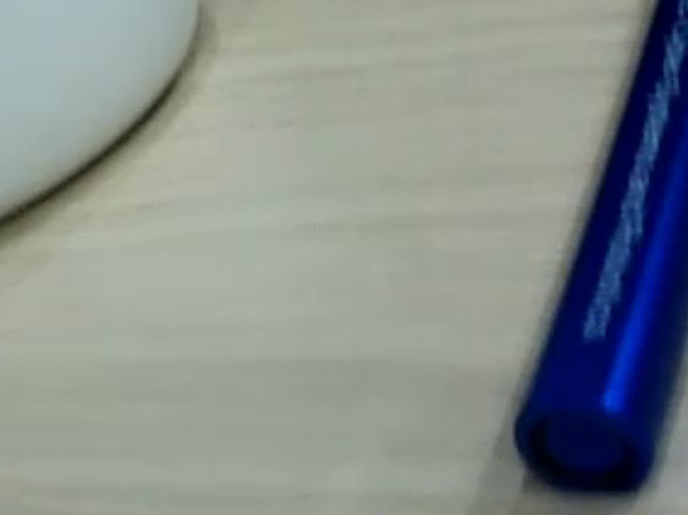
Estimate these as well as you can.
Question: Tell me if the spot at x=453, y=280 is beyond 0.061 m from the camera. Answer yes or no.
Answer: Yes

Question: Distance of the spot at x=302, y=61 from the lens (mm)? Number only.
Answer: 191

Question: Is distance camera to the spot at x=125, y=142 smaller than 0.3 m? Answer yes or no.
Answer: Yes

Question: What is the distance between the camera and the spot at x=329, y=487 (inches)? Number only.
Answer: 5

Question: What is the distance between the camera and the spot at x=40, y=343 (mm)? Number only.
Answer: 158

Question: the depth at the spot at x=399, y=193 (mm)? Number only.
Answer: 156

